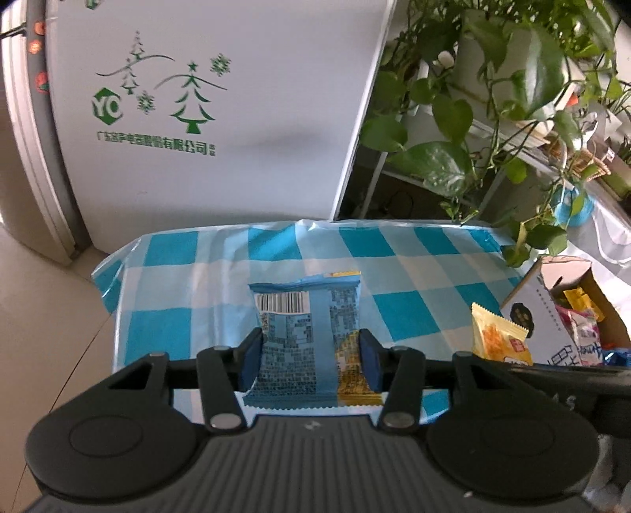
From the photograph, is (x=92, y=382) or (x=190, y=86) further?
(x=92, y=382)

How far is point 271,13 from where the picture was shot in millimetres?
192

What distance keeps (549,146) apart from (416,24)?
0.825ft

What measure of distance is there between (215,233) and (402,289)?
0.207 metres

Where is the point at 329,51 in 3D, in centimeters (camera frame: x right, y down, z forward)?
(1.6, -19.2, 21.3)

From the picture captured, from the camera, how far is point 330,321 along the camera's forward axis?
0.482 feet

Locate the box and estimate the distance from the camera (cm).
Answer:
(529,312), 24.2 cm

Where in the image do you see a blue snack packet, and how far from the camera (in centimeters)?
(304,336), 14.3 centimeters

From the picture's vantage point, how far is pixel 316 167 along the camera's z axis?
306mm

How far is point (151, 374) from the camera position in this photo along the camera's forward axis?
0.075 m

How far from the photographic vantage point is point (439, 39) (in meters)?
0.265

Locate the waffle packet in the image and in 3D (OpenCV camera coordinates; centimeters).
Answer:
(499, 339), at (13.6, 5.4, 17.8)

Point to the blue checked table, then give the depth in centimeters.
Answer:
(394, 261), 32.5 centimeters

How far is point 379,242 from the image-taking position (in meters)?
0.345

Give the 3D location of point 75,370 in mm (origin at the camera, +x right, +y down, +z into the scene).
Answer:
(-448, 199, 396)

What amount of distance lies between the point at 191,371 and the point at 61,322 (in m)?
0.611

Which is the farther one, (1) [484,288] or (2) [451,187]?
(1) [484,288]

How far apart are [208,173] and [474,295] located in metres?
0.355

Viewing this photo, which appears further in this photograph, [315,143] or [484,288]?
[484,288]

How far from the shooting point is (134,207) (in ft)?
1.369

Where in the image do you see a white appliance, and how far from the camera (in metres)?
(221,118), 0.283 metres

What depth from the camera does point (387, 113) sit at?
0.329 m
